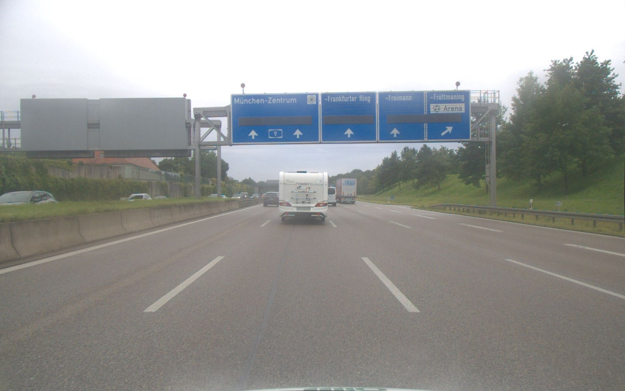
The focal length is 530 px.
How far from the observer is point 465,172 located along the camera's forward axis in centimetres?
7395

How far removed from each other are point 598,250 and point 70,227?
14.8m

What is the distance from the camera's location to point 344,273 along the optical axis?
1015 cm

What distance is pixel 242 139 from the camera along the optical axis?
41.1 metres

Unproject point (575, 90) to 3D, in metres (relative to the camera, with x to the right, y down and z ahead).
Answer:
(23.65, -8.86, 48.19)

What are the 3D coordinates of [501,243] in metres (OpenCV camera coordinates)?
(5.87, 1.56, 16.76)

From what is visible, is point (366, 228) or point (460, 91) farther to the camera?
point (460, 91)

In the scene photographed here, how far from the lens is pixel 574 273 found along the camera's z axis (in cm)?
1032

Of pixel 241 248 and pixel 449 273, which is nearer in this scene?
pixel 449 273

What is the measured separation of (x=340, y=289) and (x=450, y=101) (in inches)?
1368

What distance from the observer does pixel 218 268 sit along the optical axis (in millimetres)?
10771

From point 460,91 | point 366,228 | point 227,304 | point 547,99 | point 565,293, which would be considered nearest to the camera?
point 227,304

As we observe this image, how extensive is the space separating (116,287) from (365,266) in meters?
5.14

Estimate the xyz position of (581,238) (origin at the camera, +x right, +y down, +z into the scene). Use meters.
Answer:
(9.57, 1.58, 19.08)

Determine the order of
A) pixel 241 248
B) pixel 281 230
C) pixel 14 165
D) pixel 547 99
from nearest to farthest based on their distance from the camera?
pixel 241 248 → pixel 281 230 → pixel 547 99 → pixel 14 165

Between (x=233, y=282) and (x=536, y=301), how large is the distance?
4.88 m

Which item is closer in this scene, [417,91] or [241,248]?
[241,248]

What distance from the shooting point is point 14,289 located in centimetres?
822

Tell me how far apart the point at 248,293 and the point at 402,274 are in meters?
3.24

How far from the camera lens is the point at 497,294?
8149mm

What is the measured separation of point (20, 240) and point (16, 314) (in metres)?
6.16

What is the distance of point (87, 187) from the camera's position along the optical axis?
75787 millimetres

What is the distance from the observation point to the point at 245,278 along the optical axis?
9.41 meters
